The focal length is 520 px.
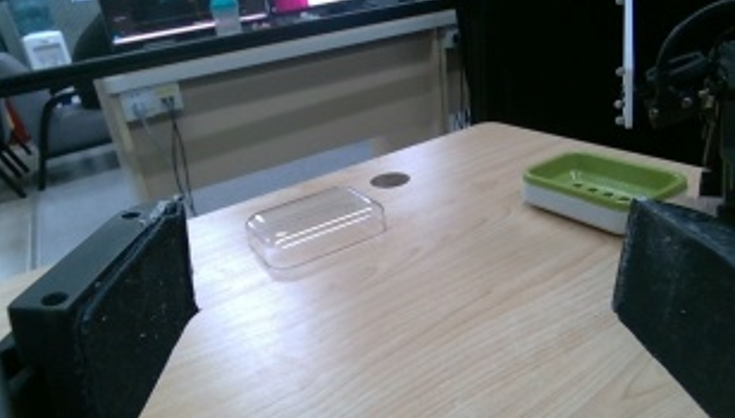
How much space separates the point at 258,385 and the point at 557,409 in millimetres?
193

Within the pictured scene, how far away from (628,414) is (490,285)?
0.150 m

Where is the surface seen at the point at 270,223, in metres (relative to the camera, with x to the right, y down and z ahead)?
(-0.108, 0.016, 0.574)

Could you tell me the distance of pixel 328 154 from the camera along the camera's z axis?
5.096 ft

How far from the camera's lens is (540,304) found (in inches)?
15.48

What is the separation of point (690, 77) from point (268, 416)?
338 millimetres

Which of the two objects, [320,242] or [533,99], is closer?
[320,242]

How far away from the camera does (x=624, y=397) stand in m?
0.305

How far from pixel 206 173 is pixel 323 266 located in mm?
993

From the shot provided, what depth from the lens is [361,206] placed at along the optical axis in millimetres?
573

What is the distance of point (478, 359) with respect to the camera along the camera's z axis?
1.145ft

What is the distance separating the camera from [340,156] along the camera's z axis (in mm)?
1577

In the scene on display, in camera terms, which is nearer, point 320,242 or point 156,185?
point 320,242

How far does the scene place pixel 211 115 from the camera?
1339 mm

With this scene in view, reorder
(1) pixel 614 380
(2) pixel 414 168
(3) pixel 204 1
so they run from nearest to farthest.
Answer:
(1) pixel 614 380
(2) pixel 414 168
(3) pixel 204 1

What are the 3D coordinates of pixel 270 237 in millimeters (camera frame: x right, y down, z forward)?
(-102, 30, 543)

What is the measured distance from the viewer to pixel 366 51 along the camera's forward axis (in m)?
1.499

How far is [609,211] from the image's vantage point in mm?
460

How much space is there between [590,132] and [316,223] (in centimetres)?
84.8

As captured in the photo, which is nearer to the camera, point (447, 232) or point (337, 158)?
point (447, 232)

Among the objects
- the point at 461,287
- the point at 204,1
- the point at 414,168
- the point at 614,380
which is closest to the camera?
the point at 614,380

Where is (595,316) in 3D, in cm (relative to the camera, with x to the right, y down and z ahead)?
(16.3, 7.7, 37.4)

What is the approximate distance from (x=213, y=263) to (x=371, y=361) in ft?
0.758
